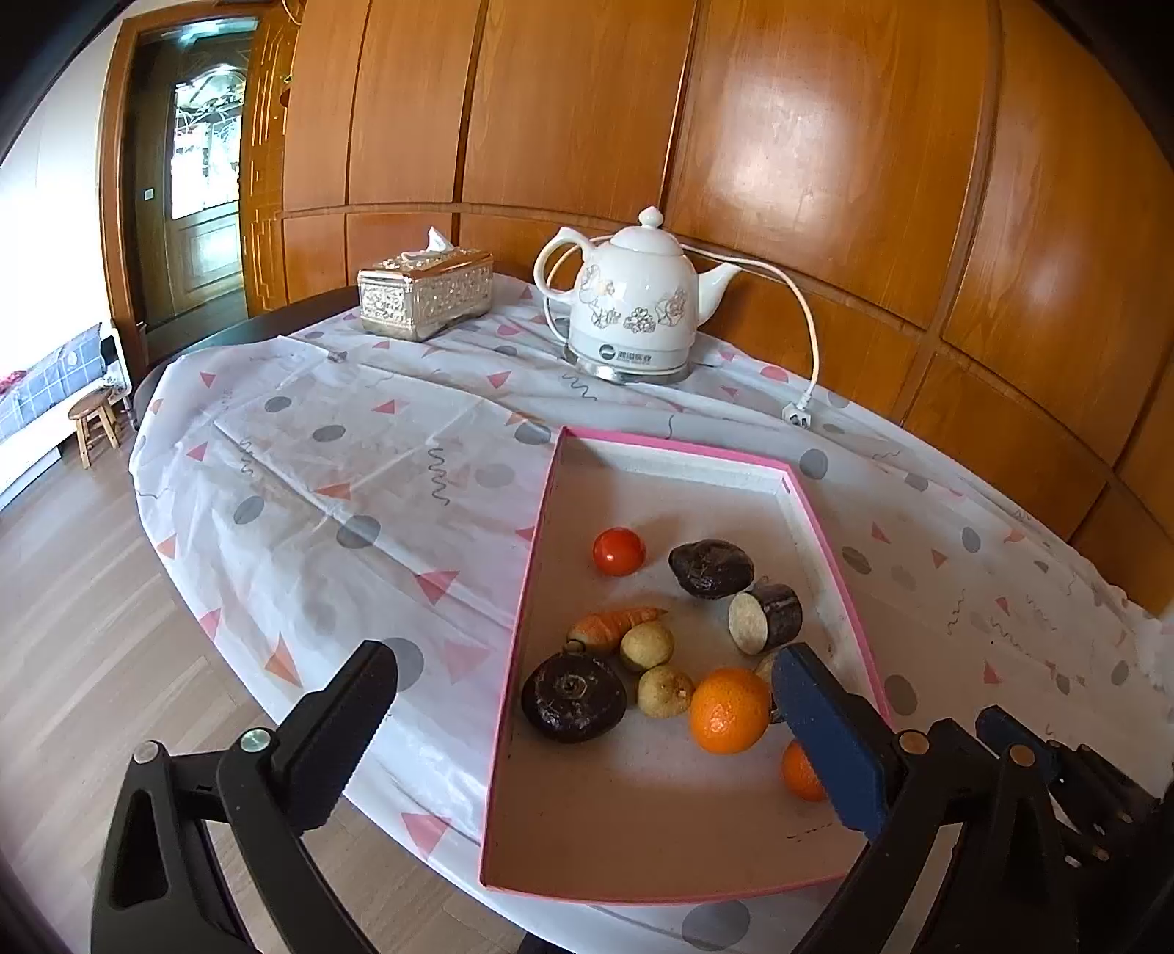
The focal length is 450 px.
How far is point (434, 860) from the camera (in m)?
0.151
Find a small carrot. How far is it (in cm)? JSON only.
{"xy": [613, 624], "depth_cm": 21.6}
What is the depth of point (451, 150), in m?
0.571
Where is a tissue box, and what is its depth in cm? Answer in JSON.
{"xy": [426, 290], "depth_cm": 49.1}
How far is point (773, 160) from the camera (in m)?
0.390
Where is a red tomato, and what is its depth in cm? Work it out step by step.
Location: (618, 551)
Edge pixels: (592, 552), (646, 552)
Apparent size = 646 - 592 = 54 px
True size: about 3.0 cm
Depth = focal length * true size / apparent size = 450 * 3.0 / 54 = 25.0 cm
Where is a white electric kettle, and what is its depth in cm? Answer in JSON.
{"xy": [635, 309], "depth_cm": 43.0}
